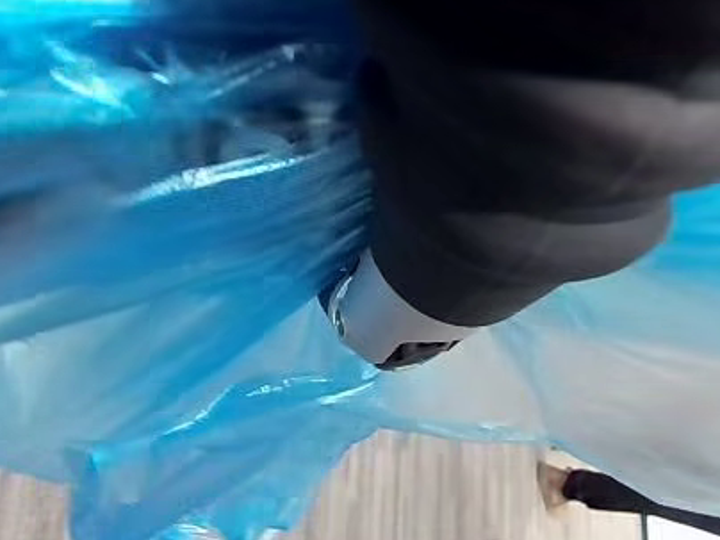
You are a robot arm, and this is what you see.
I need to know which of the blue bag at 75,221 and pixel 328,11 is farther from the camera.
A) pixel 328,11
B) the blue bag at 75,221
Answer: B) the blue bag at 75,221
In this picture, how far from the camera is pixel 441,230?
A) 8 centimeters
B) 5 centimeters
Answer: A) 8 centimeters
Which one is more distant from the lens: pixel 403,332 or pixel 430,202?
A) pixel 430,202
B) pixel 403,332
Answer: B) pixel 403,332
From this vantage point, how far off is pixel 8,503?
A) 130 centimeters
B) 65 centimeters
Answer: B) 65 centimeters
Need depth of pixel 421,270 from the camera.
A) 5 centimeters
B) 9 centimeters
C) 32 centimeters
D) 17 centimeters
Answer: B) 9 centimeters
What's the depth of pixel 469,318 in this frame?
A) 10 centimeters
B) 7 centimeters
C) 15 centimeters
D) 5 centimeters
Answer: A) 10 centimeters
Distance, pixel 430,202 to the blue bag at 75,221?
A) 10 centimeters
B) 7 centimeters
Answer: B) 7 centimeters
